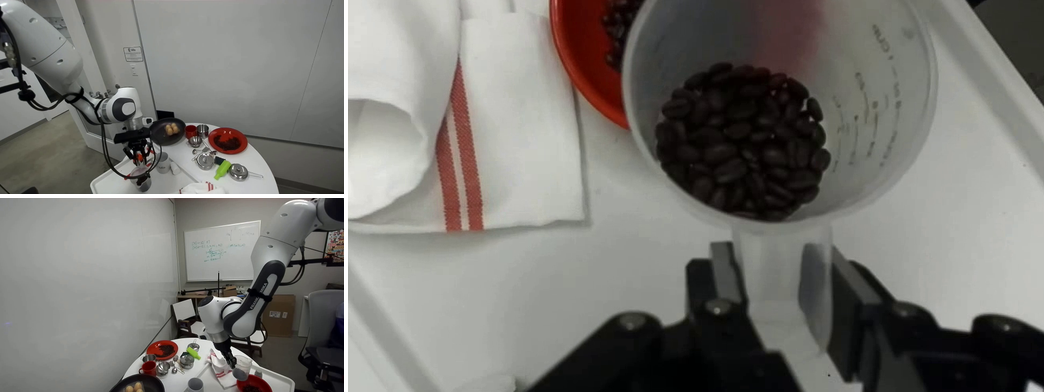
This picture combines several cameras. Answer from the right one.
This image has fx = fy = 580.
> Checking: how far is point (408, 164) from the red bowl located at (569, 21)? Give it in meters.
About 0.132 meters.
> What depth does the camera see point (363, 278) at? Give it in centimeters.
About 38.6 centimeters.
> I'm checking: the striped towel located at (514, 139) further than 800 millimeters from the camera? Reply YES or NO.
NO.
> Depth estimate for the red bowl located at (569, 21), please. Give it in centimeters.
About 36.8 centimeters.
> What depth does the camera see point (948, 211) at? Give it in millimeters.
About 405 millimeters.
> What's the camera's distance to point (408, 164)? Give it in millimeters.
About 321 millimeters.
